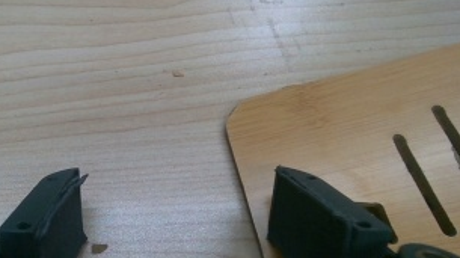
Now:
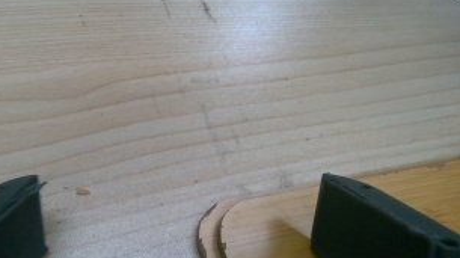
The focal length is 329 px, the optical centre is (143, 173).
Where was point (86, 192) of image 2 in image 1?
[181, 75]
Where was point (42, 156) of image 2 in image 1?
[143, 48]
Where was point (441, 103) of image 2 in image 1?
out of view
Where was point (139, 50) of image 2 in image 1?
out of view
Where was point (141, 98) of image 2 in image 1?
[219, 12]
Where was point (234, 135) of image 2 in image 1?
[296, 43]
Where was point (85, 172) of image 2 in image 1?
[177, 61]
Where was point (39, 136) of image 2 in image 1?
[140, 34]
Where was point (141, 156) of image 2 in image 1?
[221, 53]
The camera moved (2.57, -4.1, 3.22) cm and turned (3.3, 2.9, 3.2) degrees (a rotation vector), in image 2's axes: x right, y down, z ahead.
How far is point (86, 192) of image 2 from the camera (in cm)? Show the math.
Match in image 1: (181, 75)
Lens distortion: small
Without the rotation = (181, 75) rotated by (-3.3, -2.9, -3.2) degrees = (159, 94)
Parallax in y = 94 - 192 = -98 px
Pixels from centre = 94 - 173 = -79 px
Depth = (focal length × move down - pixels from centre × move ahead) / parallax = (329 × (-4.1) - (-79) × 3.22) / (-98) = (-1348.9 - (-254.38)) / (-98) = -1094.52 / (-98) = 11.2 cm
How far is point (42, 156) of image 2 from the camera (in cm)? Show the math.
Match in image 1: (143, 48)
Lens distortion: small
Without the rotation = (143, 48) rotated by (-3.3, -2.9, -3.2) degrees = (120, 70)
Parallax in y = 70 - 156 = -86 px
Pixels from centre = 70 - 173 = -103 px
Depth = (focal length × move down - pixels from centre × move ahead) / parallax = (329 × (-4.1) - (-103) × 3.22) / (-86) = (-1348.9 - (-331.66)) / (-86) = -1017.24 / (-86) = 11.8 cm
